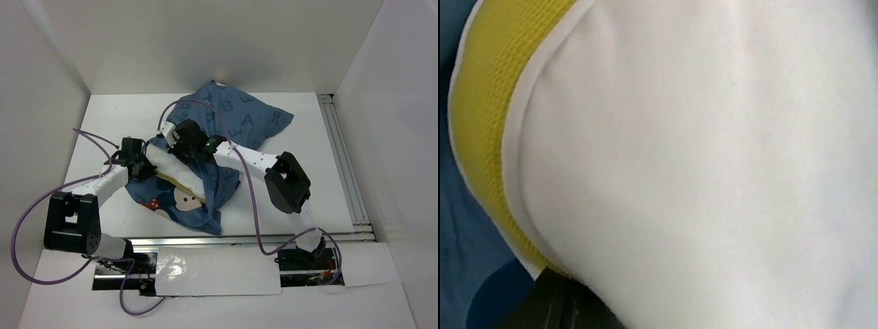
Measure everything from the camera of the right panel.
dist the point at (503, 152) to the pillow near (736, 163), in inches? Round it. 2 inches
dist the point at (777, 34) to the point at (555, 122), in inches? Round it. 2 inches
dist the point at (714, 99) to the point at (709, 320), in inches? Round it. 2 inches
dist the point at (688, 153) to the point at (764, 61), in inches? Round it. 1 inch
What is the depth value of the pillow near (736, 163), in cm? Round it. 12 centimetres
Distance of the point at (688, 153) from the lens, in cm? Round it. 11 centimetres
